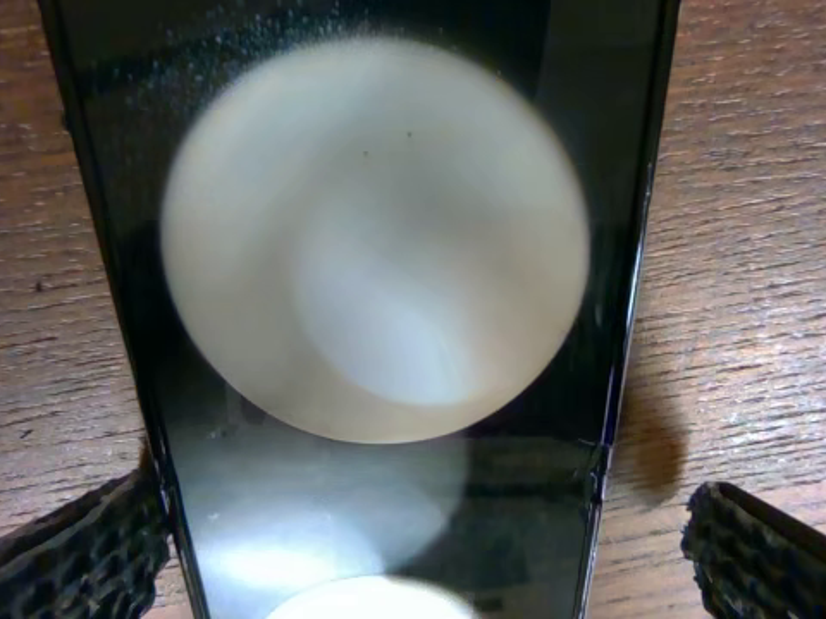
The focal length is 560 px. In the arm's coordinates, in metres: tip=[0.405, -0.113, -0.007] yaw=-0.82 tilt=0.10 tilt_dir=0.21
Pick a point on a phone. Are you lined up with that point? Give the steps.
Phone: at (462, 513)
Where the gripper would land: (435, 507)
Offset right in the picture ≈ 0.005 m
Offset up in the picture ≈ -0.001 m
Picture right, in the arm's axes = (cos(yaw), sin(yaw)) = (cos(-0.82), sin(-0.82)) = (0.682, -0.731)
Picture up, in the arm's axes = (-sin(yaw), cos(yaw)) = (0.731, 0.682)
Move = offset right · picture right + offset up · picture up = 0.005 · (0.682, -0.731) + (-0.001) · (0.731, 0.682) = (0.003, -0.004) m
Target = tip + move = (0.405, -0.113) + (0.003, -0.004) = (0.408, -0.117) m
Length of the move = √(0.003² + (-0.004)²) = 0.005 m
Lined up (within 0.02 m)? 0.005 < 0.02, so yes
